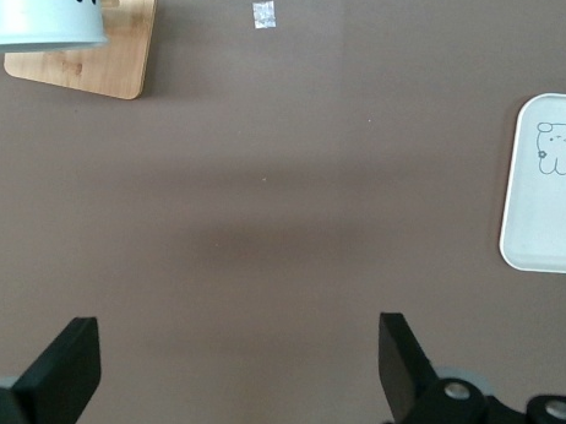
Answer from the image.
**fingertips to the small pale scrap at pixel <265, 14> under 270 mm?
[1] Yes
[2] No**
[2] No

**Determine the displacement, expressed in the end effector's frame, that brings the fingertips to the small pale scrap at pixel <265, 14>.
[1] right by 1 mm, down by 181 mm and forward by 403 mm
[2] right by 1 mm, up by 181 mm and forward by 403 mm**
[2] right by 1 mm, up by 181 mm and forward by 403 mm

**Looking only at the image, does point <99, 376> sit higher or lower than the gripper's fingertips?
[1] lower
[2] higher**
[1] lower

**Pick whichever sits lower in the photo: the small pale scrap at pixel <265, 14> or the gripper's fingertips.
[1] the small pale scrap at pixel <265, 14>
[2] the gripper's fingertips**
[2] the gripper's fingertips

